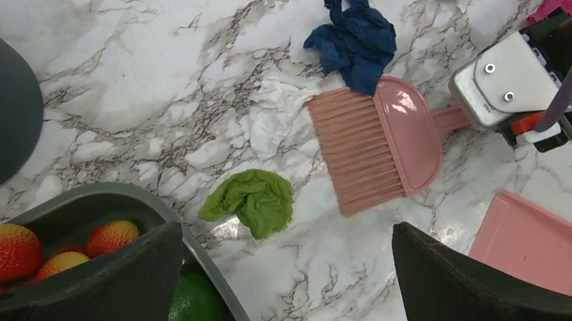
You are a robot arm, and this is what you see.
Poking the blue scrap at (x=355, y=45) so it drifts away from the pink dustpan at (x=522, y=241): left or right side, as the camera sees it?
A) left
B) right
B
If the arm is centered on the pink dustpan and needs to be centered on the blue scrap at (x=355, y=45), does it move right or left in the camera view?
A) right
B) left
B
Using the usual image convention with the origin at the top-left corner, which has a greater row index: the pink dustpan or the blue scrap at (x=355, y=45)?
A) the pink dustpan
B) the blue scrap
A
